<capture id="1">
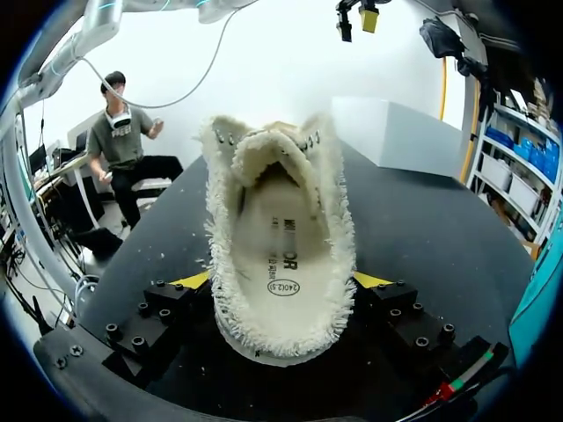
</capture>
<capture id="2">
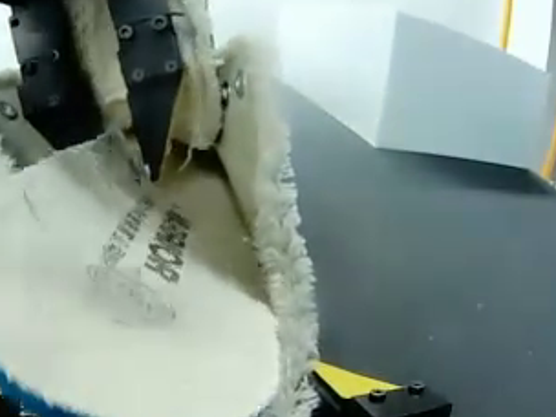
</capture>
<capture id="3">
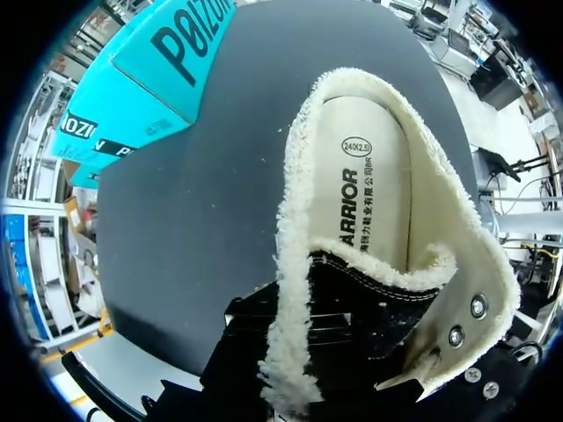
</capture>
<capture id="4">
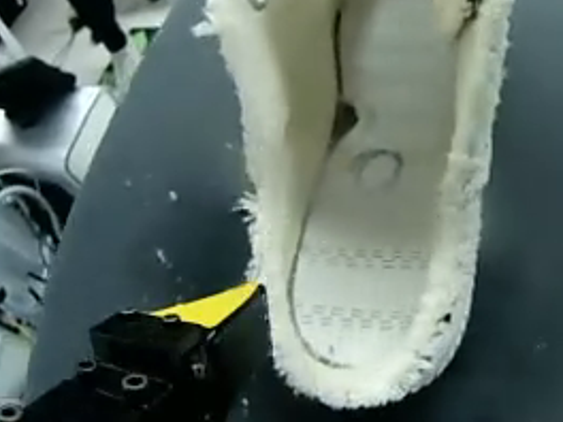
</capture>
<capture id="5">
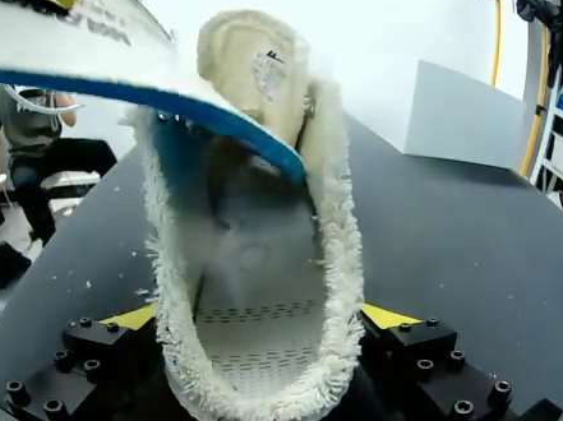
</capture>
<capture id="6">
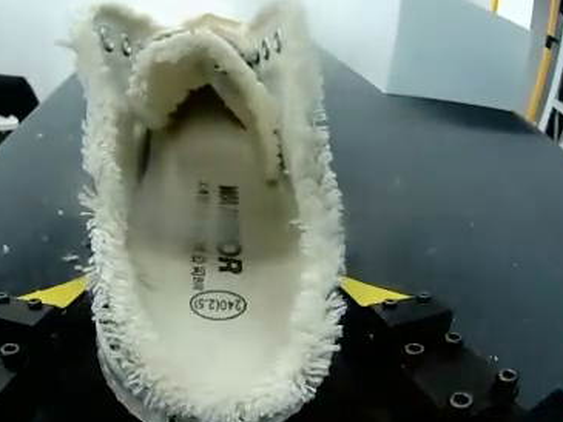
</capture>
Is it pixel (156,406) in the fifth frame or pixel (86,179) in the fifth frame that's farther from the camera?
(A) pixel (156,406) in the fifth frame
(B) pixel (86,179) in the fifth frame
B

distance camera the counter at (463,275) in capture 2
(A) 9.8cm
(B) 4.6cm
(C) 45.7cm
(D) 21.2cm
D

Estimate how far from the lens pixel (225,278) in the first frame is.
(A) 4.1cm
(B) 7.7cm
B

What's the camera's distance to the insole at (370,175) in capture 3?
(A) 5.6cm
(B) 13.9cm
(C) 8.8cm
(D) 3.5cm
B

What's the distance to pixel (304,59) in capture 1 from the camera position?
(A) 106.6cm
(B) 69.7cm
A

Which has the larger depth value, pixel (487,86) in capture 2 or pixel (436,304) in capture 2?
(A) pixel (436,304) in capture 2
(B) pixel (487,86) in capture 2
B

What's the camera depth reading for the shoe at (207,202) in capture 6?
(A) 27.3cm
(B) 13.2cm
B

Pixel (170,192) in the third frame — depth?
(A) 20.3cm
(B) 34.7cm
A

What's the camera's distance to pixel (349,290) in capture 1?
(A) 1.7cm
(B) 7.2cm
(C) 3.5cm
B

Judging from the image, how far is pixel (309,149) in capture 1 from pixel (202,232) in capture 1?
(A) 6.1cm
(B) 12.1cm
B

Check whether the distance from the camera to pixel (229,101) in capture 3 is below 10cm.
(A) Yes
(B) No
B

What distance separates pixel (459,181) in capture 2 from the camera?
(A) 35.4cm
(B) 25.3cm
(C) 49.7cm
A

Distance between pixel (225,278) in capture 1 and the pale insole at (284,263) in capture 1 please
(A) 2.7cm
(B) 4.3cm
B

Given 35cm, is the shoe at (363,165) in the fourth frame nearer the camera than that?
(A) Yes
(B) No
A

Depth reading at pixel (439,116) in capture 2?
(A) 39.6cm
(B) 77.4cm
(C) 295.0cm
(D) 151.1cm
A

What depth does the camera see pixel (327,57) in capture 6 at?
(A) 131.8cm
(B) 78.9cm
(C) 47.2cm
C

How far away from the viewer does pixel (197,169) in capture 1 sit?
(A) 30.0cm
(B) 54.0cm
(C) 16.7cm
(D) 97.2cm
A

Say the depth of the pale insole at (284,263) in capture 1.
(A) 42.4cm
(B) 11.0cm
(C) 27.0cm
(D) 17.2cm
B

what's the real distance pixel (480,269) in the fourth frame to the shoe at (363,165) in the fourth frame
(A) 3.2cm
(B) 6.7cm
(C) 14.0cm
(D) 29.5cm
B

